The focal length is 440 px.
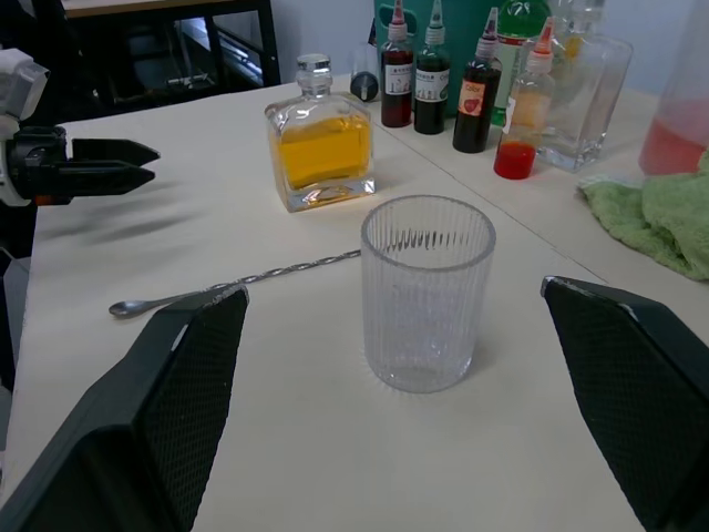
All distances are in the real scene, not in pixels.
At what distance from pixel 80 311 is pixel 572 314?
12.88 inches

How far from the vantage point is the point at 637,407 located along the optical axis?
70 millimetres

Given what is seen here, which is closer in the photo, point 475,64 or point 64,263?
point 64,263

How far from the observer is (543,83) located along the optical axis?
1.318 ft

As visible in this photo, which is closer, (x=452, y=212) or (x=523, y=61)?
(x=452, y=212)

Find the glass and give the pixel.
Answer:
(429, 292)

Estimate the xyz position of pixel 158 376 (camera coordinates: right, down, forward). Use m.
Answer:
(-0.028, 0.016, 0.061)

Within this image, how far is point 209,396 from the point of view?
77 mm

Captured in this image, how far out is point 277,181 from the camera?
423mm

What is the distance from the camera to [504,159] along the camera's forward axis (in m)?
0.441

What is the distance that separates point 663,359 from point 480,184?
39.7cm

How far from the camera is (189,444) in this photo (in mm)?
68

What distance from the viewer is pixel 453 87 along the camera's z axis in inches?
21.02

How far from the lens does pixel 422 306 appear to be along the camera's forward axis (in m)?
0.207

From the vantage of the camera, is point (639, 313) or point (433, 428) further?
point (433, 428)

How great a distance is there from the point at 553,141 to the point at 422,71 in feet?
0.540

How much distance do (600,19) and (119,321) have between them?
0.484 metres

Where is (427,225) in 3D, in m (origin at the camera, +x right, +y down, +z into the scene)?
(0.042, -0.021, 0.254)
